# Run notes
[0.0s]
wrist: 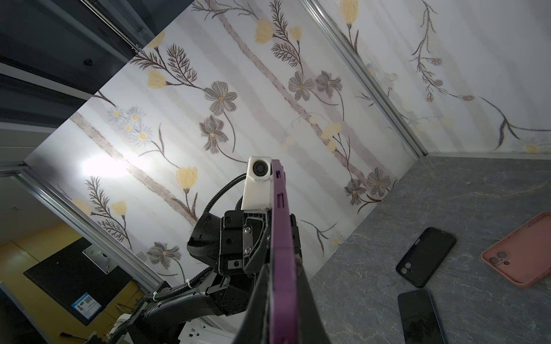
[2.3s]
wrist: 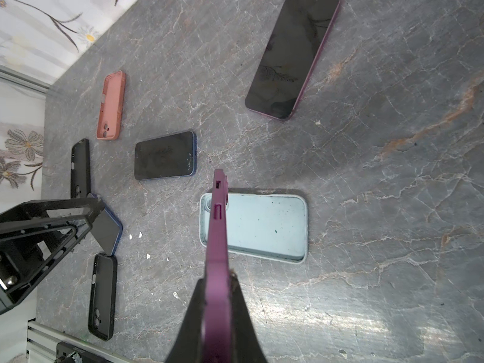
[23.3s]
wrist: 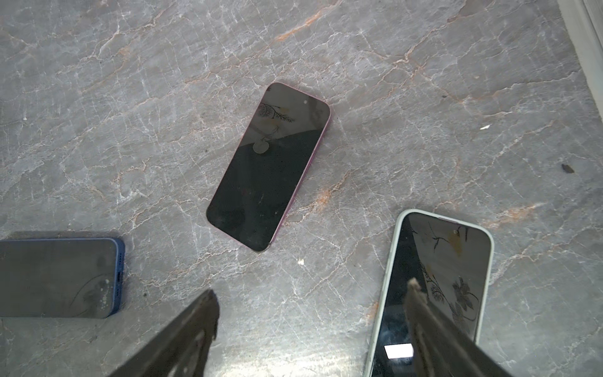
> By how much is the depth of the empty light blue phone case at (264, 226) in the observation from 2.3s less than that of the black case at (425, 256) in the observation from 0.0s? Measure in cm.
21.9cm
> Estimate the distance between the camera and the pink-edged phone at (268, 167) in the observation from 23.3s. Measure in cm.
around 20.2cm
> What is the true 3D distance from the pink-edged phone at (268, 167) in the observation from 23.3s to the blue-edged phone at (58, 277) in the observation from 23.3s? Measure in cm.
around 23.4cm
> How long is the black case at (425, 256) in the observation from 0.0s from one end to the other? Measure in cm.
around 15.1cm
